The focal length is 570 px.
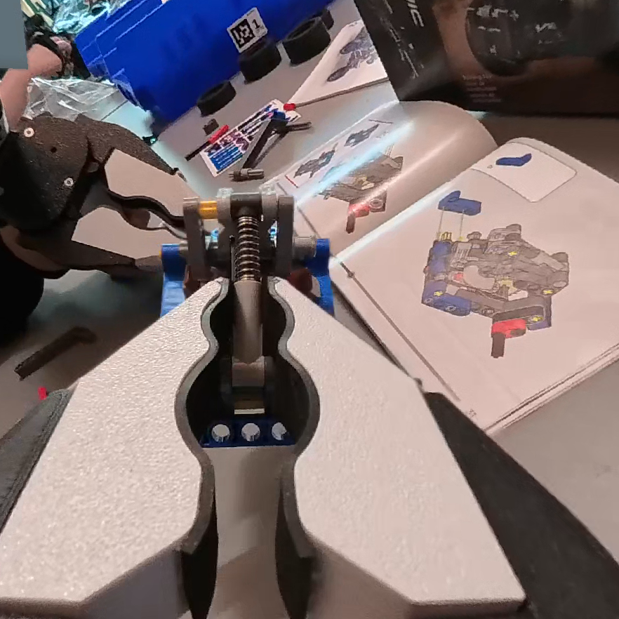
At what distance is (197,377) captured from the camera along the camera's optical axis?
97 mm

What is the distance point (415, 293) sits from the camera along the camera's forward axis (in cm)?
23.4

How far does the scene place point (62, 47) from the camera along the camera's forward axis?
130.0 centimetres

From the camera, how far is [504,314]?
0.211 metres

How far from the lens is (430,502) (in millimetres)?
77

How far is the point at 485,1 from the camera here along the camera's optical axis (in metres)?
0.271

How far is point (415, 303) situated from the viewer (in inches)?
9.12

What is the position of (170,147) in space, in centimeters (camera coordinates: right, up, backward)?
(-14.9, 16.6, -58.5)

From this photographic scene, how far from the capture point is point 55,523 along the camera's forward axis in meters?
0.067

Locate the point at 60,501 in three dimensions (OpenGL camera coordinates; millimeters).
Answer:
(-33, -26, -70)

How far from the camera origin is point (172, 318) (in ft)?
0.365
